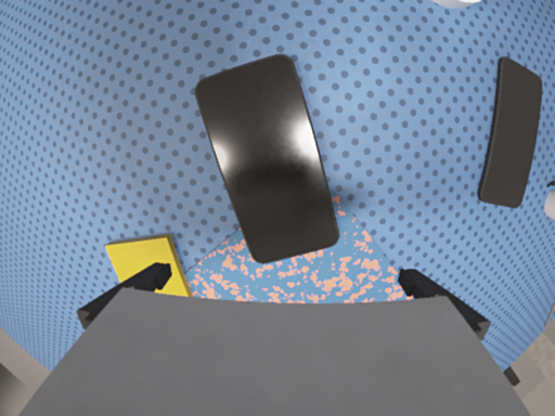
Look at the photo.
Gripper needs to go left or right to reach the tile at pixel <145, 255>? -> Left.
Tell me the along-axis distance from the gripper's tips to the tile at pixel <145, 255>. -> 9.0 centimeters.
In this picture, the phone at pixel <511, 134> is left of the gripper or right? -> Right.
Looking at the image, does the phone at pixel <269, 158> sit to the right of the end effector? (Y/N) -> N.
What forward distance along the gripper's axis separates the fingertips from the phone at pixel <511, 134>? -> 9.6 centimeters.
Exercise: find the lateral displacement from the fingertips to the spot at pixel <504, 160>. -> Right by 20.3 centimeters.
